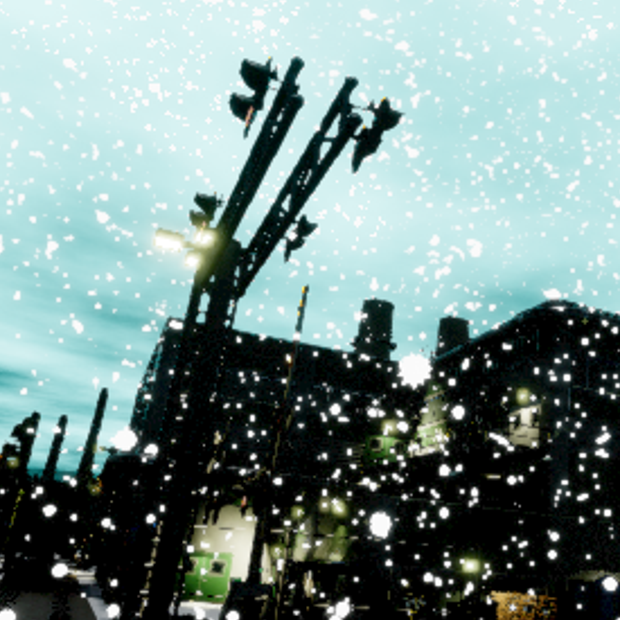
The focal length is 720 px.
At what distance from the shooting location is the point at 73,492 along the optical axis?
1609 inches

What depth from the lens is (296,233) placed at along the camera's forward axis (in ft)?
44.4

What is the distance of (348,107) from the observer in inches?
399

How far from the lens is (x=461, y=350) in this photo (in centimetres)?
3867

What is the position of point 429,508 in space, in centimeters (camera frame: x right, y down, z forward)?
(503, 802, 2884)

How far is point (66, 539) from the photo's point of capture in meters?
40.2

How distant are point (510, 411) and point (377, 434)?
41.1ft

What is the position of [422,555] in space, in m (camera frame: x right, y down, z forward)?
(4.65, 9.68, 28.25)

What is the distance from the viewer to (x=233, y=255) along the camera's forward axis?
16473 mm

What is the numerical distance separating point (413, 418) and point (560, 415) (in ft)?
53.3

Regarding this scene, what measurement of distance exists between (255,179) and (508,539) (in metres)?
23.4

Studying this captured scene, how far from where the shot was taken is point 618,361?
33.3m

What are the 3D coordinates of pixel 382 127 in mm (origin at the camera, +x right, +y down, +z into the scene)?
(1037, -2428, 9568)

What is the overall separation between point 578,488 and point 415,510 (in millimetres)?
7975

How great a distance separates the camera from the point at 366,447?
45.5 metres

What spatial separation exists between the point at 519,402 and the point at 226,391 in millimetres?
17980

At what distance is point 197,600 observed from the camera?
40.9m

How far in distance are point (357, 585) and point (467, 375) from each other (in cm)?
1637
